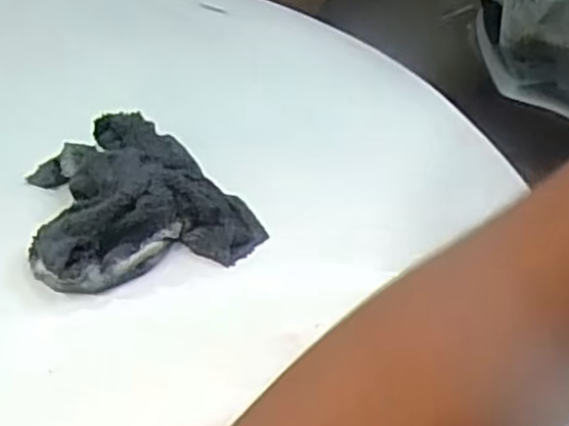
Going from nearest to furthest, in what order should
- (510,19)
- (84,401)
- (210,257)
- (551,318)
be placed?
(551,318) → (84,401) → (210,257) → (510,19)

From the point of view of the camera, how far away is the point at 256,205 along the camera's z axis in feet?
3.882

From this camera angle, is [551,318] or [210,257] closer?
[551,318]

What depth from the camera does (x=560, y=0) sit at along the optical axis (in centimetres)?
160.3

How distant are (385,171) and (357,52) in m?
0.203

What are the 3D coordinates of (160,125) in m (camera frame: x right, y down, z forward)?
(-0.183, -0.129, 1.064)

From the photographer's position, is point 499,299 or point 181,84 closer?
point 499,299

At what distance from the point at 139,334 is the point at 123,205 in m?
0.088

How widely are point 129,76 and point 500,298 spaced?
86.0 centimetres

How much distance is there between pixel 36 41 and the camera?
3.257ft

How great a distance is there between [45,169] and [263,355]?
9.12 inches

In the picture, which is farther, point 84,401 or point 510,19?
point 510,19

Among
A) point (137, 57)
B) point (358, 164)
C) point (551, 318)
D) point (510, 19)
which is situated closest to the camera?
point (551, 318)

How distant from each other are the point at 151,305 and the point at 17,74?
0.676 m

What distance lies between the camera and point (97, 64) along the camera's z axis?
1.001m

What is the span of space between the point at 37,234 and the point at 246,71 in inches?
22.05

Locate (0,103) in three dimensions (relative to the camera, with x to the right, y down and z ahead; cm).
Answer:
(-41.6, -16.1, 104.4)

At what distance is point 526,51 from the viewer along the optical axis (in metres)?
1.766

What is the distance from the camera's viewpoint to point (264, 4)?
1.092m

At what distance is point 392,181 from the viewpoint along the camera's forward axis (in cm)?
114.1

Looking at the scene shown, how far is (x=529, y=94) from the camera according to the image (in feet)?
6.085

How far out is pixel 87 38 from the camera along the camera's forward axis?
98.1cm

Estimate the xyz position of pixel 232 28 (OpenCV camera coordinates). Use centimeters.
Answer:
(-6.7, -23.9, 94.7)
